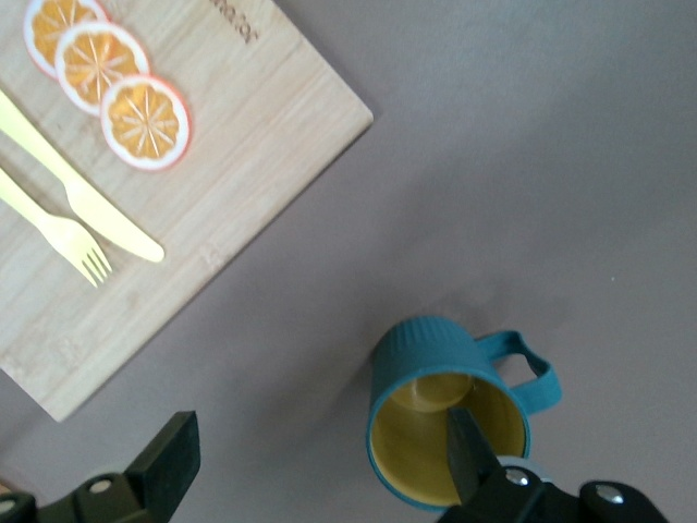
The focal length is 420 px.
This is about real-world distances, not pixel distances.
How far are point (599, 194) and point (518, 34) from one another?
0.115 m

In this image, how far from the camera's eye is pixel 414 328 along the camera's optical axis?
0.279 m

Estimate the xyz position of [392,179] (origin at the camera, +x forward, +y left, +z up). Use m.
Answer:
(0.284, -0.028, 0.057)

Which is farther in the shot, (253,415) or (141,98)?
(253,415)

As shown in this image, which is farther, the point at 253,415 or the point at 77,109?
the point at 253,415

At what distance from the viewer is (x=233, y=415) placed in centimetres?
32.6

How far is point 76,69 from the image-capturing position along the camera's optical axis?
267 millimetres

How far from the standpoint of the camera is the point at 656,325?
0.288m

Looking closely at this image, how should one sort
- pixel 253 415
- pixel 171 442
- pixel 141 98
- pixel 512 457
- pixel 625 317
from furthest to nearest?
pixel 253 415 > pixel 625 317 > pixel 141 98 > pixel 512 457 > pixel 171 442

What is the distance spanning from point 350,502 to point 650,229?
11.69 inches

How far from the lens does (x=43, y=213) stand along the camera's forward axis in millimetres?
285

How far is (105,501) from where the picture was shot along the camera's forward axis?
0.097m

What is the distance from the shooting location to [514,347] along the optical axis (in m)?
0.279

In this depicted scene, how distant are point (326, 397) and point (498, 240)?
16.9 centimetres

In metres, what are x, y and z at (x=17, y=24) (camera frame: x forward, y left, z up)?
(0.267, 0.212, 0.152)

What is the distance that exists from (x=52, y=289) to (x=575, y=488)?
41.2 centimetres

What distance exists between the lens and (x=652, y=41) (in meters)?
0.256
